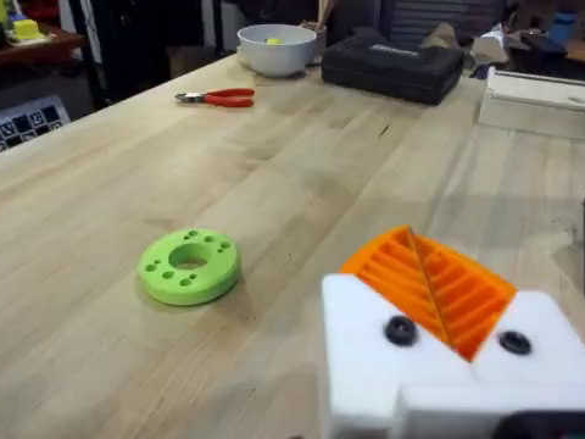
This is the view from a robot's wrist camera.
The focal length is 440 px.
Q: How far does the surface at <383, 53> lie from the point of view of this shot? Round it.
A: 81 centimeters.
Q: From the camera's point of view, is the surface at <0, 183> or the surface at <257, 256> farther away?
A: The surface at <0, 183>.
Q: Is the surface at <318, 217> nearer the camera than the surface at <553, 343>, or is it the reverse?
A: The surface at <553, 343>.
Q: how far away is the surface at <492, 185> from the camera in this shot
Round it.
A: 56 centimeters.
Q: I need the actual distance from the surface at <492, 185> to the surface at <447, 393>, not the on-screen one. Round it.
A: 53 centimeters.
